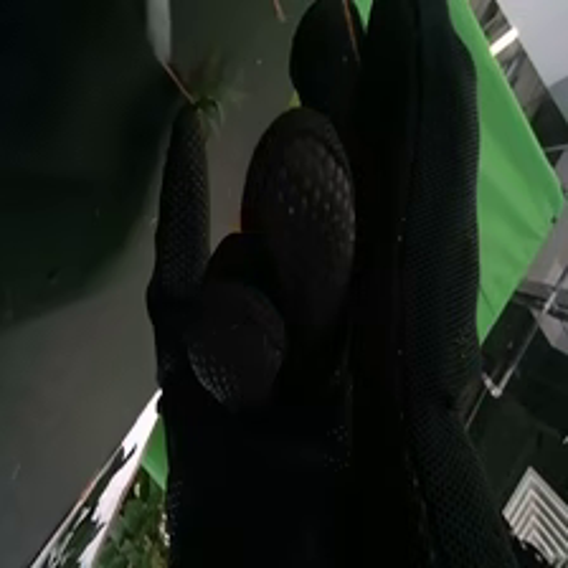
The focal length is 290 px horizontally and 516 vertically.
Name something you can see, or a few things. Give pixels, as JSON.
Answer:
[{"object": "thin stem", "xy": [181, 84]}]

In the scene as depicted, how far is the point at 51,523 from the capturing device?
19.9 cm

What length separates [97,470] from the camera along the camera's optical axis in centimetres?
24.6

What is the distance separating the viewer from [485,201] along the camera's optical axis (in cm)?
122.1

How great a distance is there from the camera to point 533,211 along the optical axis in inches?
48.83

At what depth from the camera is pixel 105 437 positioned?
22.5cm

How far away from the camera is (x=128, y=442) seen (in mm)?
305

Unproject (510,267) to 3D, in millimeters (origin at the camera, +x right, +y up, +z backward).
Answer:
(979, 36, -1241)

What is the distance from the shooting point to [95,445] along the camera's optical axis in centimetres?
21.3

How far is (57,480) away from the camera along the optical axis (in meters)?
0.18
